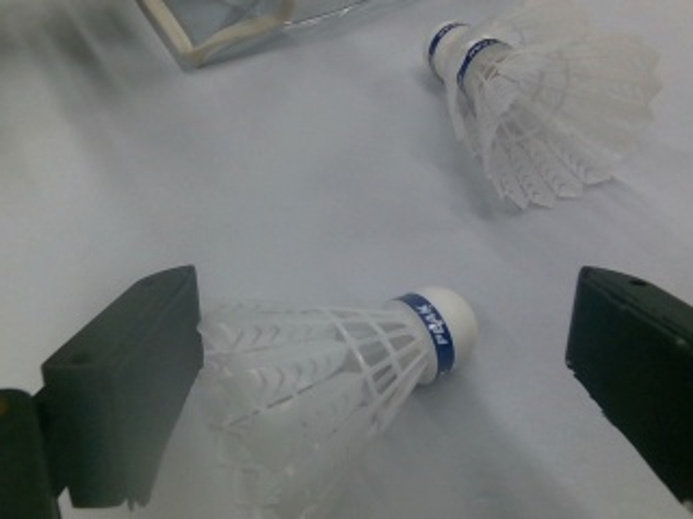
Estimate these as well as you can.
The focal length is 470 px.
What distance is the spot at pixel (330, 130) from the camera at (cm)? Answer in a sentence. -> The spot at pixel (330, 130) appears at a camera distance of 21.9cm.
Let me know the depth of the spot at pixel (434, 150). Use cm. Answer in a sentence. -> The depth of the spot at pixel (434, 150) is 20.4cm.
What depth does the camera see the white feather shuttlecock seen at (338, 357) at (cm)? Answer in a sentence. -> The z-distance from the camera to the white feather shuttlecock seen at (338, 357) is 10.7cm.
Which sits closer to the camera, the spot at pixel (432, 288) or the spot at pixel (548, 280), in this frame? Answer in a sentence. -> Of the spot at pixel (432, 288) and the spot at pixel (548, 280), nearest the camera position is the spot at pixel (432, 288).
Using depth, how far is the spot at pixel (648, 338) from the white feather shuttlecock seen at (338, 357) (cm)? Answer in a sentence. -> The Euclidean distance from the spot at pixel (648, 338) to the white feather shuttlecock seen at (338, 357) measures 6.0cm.
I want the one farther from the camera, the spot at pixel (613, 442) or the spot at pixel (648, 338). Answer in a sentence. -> Comparing how far the spot at pixel (613, 442) and the spot at pixel (648, 338) are from the camera, the farther is the spot at pixel (613, 442).
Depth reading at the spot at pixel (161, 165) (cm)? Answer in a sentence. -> In camera coordinates, the spot at pixel (161, 165) has a depth of 21.5cm.
